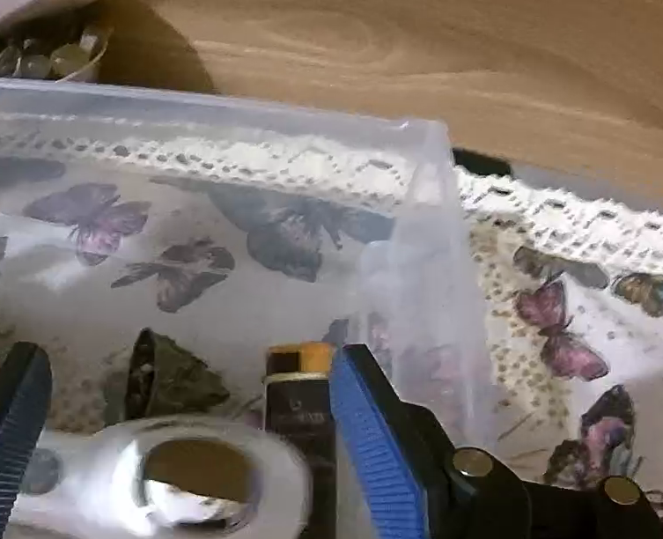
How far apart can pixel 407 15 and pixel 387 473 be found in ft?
0.860

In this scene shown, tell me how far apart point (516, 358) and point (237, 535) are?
0.446 feet

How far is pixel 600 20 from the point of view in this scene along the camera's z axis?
0.267 metres

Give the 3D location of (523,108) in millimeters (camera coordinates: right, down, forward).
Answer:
(124, -94, 314)

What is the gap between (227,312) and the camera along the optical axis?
0.690ft

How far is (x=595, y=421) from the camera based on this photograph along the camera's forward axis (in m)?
0.200

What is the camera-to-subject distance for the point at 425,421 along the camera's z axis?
0.315 ft

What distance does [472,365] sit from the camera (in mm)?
122

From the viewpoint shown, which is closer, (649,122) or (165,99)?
(165,99)

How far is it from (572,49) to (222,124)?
22.4 cm

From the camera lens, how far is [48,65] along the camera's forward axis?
0.779 feet

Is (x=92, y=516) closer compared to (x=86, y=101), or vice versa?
(x=92, y=516)

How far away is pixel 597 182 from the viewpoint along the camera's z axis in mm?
294

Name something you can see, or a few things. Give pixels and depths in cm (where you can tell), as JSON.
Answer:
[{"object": "butterfly cloth", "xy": [642, 343], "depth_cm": 23.1}, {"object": "white hand mirror", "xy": [202, 483]}, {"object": "brown case", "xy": [294, 404], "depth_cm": 17.5}]

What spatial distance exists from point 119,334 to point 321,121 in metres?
0.108

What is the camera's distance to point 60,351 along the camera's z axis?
18.2cm

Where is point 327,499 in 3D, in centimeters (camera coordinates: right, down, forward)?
(0.2, 7.0, 15.8)

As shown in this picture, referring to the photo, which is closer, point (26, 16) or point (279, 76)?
point (26, 16)
